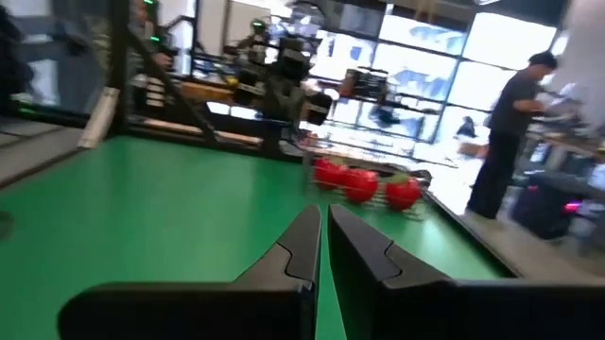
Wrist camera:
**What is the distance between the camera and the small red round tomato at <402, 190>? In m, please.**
0.602 metres

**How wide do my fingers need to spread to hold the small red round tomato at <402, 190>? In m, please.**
0.067 metres

